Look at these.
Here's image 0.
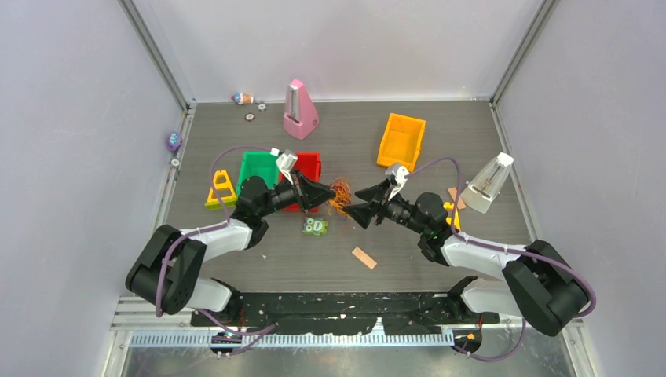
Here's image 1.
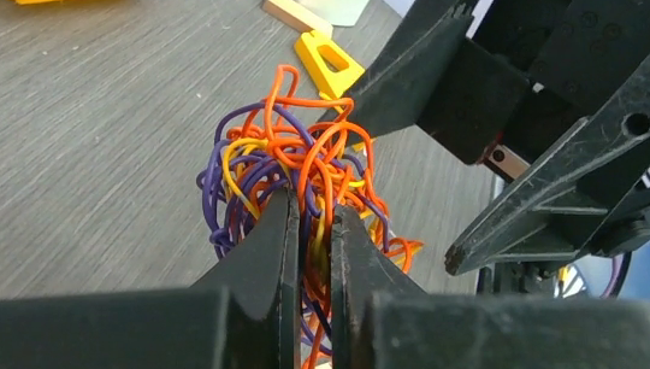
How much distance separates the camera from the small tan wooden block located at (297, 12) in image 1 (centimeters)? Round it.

52 cm.

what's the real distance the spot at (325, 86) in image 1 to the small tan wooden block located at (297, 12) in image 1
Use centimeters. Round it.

9 cm.

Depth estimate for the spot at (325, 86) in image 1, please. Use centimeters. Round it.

48 cm.

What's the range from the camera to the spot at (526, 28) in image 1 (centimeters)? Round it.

22 cm.

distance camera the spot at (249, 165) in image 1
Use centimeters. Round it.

15 cm.

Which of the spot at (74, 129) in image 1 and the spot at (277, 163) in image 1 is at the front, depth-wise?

The spot at (277, 163) in image 1.

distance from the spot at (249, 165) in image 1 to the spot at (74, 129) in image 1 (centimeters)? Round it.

22 cm.

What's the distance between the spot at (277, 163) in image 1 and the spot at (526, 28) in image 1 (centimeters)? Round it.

14 cm.

